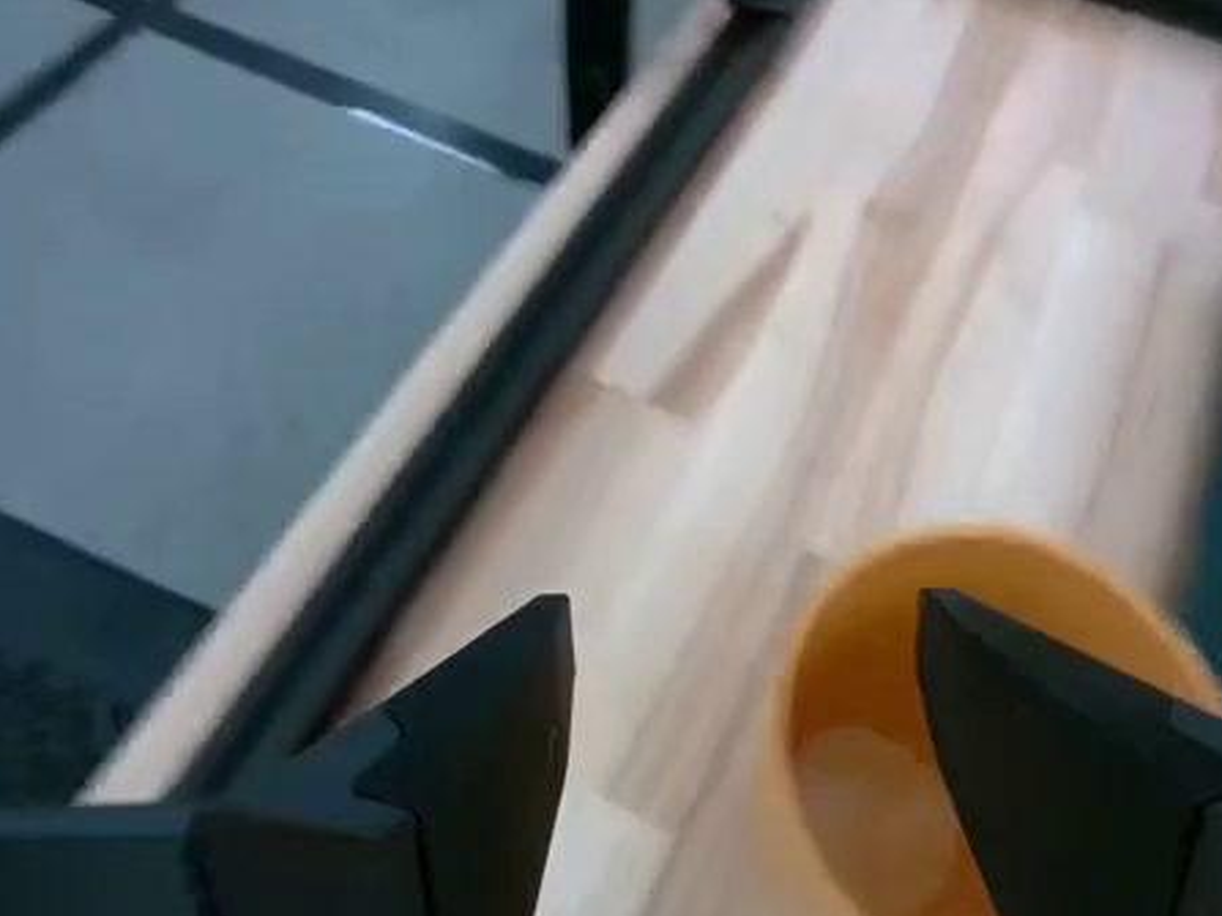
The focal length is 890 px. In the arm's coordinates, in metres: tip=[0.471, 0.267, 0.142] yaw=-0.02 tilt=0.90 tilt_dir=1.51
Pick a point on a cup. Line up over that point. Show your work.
Cup: pixel (873, 802)
Where the gripper would land: (676, 833)
Offset right in the picture: about 0.052 m
Offset up in the picture: about 0.007 m
Picture right, in the arm's axes = (cos(yaw), sin(yaw)) = (cos(-0.02), sin(-0.02)) = (1.000, -0.020)
Picture up, in the arm's axes = (-sin(yaw), cos(yaw)) = (0.020, 1.000)
Move = offset right * picture right + offset up * picture up = 0.052 * (1.000, -0.020) + 0.007 * (0.020, 1.000) = (0.052, 0.006) m
New position = tip + move = (0.471, 0.267) + (0.052, 0.006) = (0.523, 0.273) m
Length of the move = sqrt(0.052^2 + 0.006^2) = 0.052 m
Lined up already (within 0.02 m)? 0.052 >= 0.02, so no
